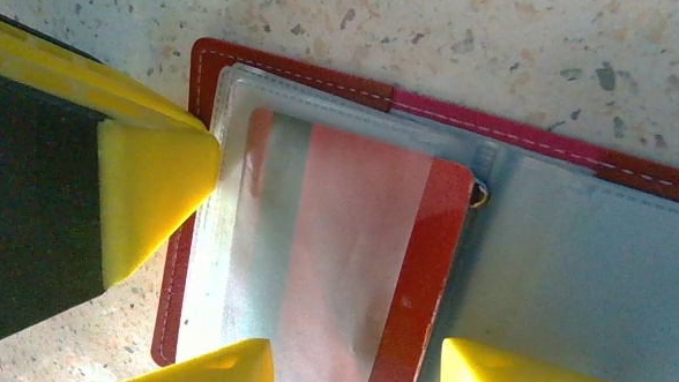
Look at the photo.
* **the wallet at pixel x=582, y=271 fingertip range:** 1.9 inches
